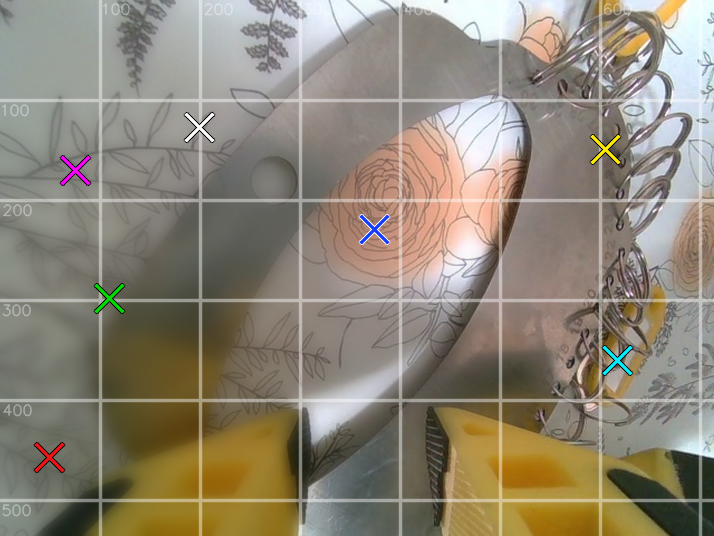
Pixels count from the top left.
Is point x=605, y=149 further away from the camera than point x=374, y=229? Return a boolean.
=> true
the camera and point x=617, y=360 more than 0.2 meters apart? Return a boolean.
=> false
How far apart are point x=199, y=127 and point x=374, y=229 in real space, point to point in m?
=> 0.042
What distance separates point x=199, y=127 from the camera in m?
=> 0.078
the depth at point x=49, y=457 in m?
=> 0.077
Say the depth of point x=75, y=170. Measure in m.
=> 0.070
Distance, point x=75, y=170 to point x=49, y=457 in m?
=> 0.051
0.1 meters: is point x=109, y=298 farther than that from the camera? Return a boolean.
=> false
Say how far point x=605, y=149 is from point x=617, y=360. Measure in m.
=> 0.075
